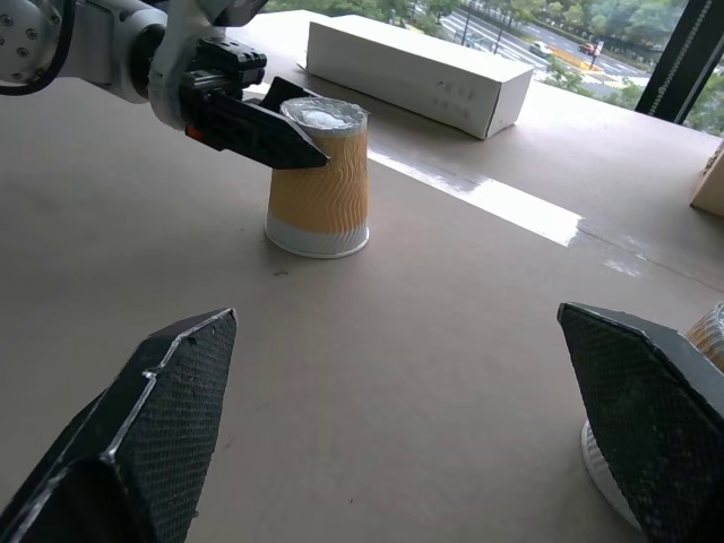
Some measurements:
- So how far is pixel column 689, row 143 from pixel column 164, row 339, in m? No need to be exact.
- Around 0.66 meters.
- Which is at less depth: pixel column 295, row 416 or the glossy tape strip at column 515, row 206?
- Pixel column 295, row 416.
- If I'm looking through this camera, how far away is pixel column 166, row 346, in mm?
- Around 73 millimeters.
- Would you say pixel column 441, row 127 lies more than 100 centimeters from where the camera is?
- No.
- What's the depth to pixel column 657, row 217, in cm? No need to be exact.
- Around 37 centimeters.
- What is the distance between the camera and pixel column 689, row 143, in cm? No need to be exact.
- Around 54 centimeters.
